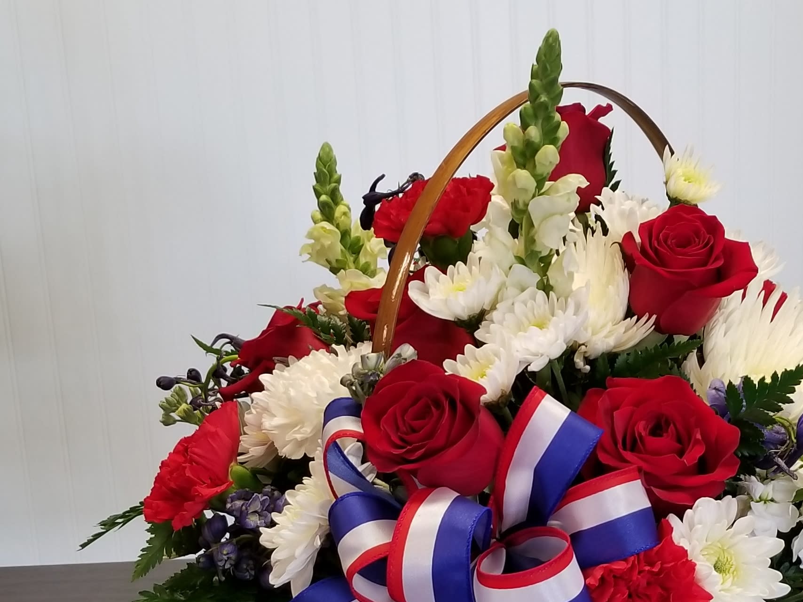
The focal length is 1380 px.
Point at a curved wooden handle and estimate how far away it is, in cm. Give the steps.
Pixel: (445, 178)
Opposite edges: (373, 346), (605, 86)
Span in pixels = √((605 − 373)² + (346 − 86)²) = 348 px
Physical span ≈ 17.0 cm
Depth = focal length × physical span / span in pixels = 1380 × 17.0 / 348 = 67.4 cm
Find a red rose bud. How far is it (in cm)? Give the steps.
Pixel: (663, 440)
Opposite edges: (586, 395), (727, 478)
Span in pixels = √((727 − 586)² + (478 − 395)²) = 164 px
Physical span ≈ 7.5 cm
Depth = focal length × physical span / span in pixels = 1380 × 7.5 / 164 = 63.1 cm
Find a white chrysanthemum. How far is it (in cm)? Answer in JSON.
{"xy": [782, 351], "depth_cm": 70.1}
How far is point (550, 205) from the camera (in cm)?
65.4
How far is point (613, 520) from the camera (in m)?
0.62
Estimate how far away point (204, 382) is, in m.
0.83
